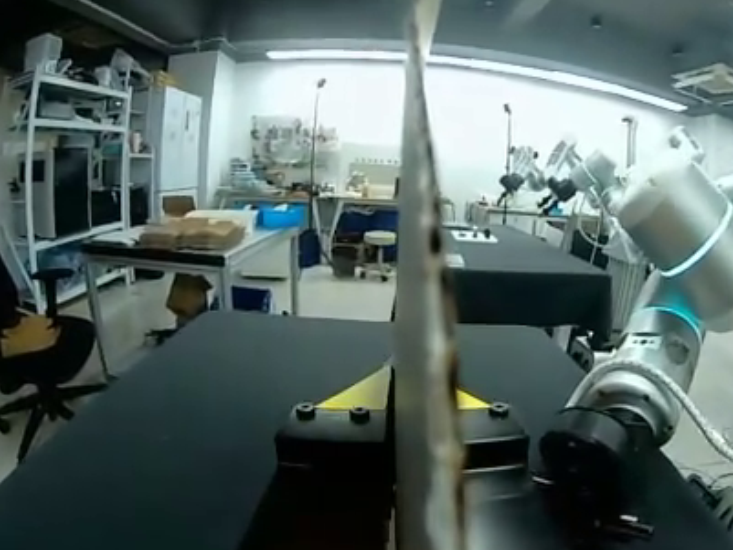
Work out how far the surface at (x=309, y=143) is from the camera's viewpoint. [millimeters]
4566 mm.
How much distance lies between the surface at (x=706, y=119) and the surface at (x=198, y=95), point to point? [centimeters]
666.8 cm.
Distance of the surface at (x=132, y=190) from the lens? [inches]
119.7 in.
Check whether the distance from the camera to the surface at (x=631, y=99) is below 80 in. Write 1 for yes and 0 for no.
0
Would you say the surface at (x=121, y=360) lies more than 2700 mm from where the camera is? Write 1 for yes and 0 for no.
0
